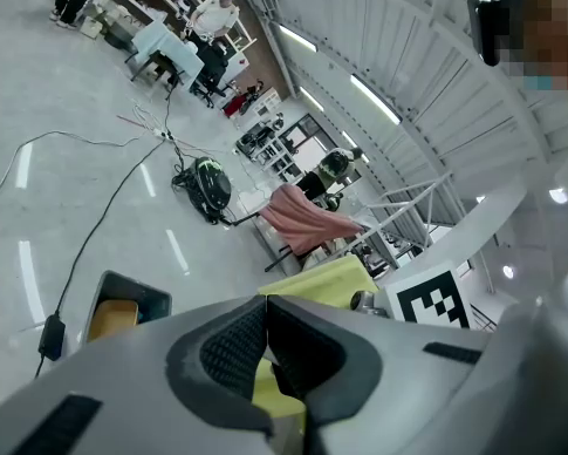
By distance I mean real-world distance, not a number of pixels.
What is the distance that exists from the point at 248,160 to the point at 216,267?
9.498 ft

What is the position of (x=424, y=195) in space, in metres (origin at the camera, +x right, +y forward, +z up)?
(1.360, 1.483, 0.278)

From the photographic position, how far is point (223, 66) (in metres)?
2.938

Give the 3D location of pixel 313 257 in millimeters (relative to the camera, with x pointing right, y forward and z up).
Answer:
(419, 2541, -428)

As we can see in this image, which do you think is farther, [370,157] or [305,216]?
[370,157]

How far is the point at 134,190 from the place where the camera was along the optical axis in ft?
2.411

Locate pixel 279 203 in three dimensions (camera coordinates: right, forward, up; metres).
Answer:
(-0.037, 1.447, 0.197)

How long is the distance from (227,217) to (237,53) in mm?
4488

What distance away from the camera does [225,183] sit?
1252 mm

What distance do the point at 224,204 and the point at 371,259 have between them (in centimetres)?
658.3

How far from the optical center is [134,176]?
764 mm

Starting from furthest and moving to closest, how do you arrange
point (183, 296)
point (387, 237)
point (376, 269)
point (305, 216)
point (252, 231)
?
point (376, 269), point (387, 237), point (252, 231), point (305, 216), point (183, 296)

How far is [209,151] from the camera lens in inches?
74.44

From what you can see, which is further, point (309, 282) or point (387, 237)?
point (387, 237)

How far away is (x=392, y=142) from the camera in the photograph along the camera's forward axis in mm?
3548

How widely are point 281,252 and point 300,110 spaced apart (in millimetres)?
5065

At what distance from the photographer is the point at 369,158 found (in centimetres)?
491.7

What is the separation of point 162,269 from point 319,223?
110.2 centimetres

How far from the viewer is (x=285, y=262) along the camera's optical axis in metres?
2.037

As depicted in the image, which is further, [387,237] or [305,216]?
[387,237]

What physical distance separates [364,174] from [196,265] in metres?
5.703

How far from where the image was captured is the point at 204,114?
260.7 cm

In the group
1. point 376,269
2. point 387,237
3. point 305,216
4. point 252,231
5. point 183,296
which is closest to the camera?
point 183,296
